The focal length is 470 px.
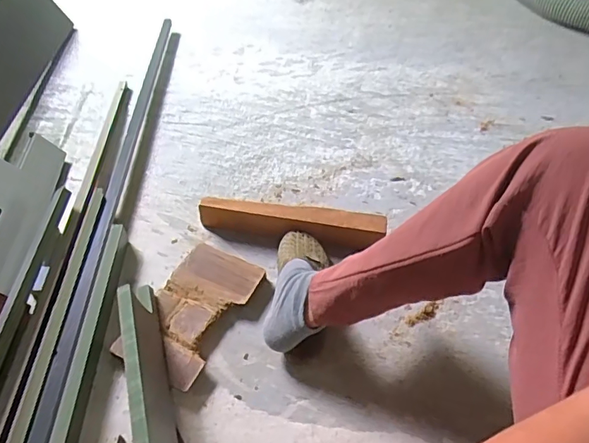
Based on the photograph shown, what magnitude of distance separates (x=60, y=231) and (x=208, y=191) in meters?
0.264

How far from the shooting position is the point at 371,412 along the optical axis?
611mm

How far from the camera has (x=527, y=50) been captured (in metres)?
1.386

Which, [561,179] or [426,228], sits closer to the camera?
[561,179]

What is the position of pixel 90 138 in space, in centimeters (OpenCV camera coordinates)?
(-43.8, -17.8, 100.2)

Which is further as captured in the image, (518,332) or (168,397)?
(168,397)

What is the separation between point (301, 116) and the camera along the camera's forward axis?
3.541ft

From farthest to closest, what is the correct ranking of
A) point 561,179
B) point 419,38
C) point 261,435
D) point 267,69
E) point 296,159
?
point 419,38
point 267,69
point 296,159
point 261,435
point 561,179

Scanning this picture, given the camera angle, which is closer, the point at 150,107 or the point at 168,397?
the point at 168,397

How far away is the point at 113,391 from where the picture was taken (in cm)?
62.5

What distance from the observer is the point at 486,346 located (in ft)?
2.235

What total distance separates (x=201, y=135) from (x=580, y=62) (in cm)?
108.2

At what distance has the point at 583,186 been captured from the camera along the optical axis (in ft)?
1.330

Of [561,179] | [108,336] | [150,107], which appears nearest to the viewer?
[561,179]

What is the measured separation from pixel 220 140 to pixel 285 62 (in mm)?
378

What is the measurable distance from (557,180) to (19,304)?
713 mm

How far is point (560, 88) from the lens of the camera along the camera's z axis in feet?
3.990

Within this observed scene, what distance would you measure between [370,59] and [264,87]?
323 mm

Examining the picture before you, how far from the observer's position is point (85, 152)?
0.969 metres

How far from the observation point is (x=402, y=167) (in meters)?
0.957

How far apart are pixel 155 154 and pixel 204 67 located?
370 mm

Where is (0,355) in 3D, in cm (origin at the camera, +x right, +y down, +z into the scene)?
(-39.3, 17.9, 62.4)

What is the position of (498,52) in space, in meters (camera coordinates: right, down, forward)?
(0.585, -0.483, 1.340)
